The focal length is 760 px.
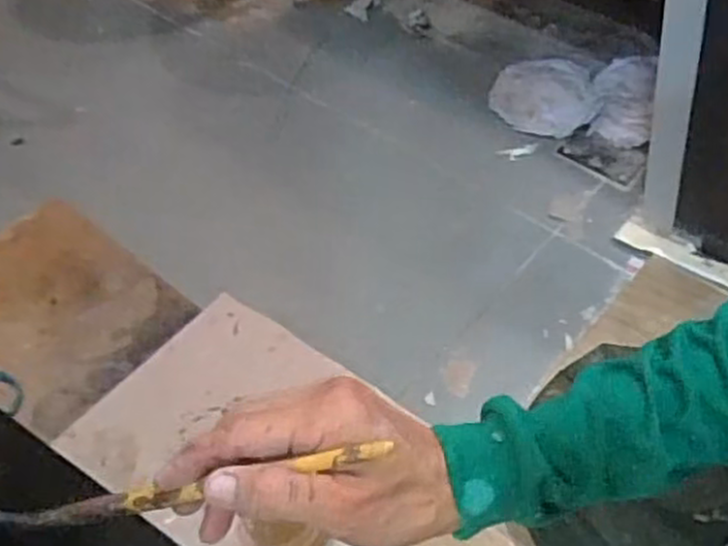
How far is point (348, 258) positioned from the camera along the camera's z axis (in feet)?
3.544

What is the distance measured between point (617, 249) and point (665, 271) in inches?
2.80

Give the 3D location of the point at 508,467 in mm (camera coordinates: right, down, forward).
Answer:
(70, 94, 358)

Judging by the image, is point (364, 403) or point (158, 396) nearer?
point (364, 403)

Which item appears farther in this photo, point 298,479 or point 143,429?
point 143,429

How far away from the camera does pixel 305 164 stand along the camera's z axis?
121.7cm

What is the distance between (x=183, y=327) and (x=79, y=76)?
606mm

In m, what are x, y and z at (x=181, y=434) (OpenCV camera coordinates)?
(-0.205, 0.192, 0.953)

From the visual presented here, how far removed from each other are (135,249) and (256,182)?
195mm

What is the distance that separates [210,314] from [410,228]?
289 millimetres

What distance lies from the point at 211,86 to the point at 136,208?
0.911 ft

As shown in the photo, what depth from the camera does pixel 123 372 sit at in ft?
3.323

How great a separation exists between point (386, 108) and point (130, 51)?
0.489 metres

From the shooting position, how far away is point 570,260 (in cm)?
99.1

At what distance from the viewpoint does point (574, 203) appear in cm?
104.8

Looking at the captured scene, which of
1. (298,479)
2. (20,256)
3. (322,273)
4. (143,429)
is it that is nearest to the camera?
(298,479)

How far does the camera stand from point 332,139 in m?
1.239

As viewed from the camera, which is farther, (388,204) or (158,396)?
(388,204)

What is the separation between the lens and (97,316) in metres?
1.085

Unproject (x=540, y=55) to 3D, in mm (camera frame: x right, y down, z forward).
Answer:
(296, -360, 1250)

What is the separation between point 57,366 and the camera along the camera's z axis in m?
1.042

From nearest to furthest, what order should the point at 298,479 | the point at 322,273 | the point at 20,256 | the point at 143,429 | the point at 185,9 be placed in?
the point at 298,479 → the point at 143,429 → the point at 322,273 → the point at 20,256 → the point at 185,9

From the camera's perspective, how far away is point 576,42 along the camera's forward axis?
49.41 inches
